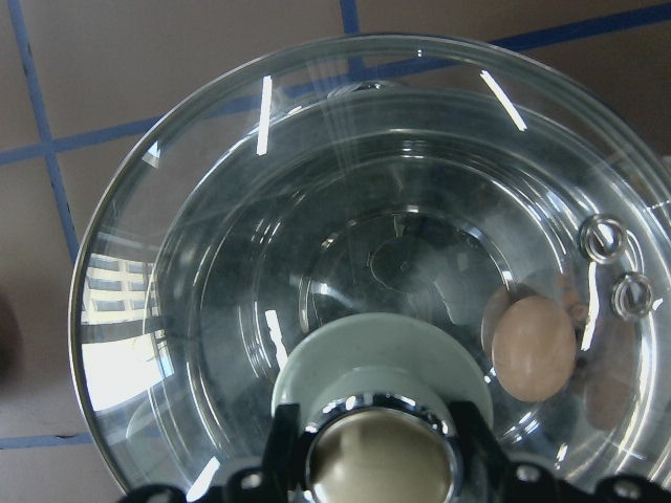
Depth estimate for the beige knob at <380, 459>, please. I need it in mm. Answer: 134
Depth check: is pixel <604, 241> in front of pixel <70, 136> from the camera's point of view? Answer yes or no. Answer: yes
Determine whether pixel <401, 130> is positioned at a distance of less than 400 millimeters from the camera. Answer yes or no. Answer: yes
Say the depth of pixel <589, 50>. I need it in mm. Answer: 301
